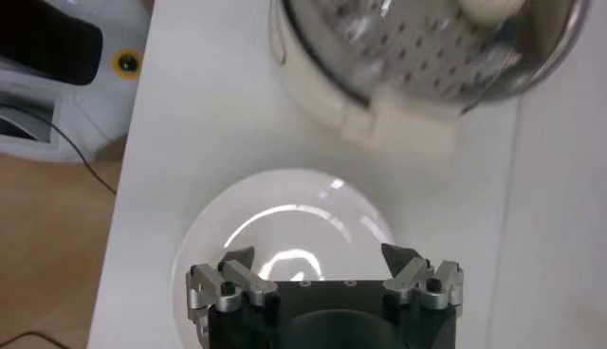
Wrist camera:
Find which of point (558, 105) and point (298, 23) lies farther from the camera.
Point (558, 105)

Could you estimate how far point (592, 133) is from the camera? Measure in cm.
42.4 centimeters

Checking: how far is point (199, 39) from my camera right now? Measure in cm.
41.8 centimeters

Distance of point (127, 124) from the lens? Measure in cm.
90.1 centimeters

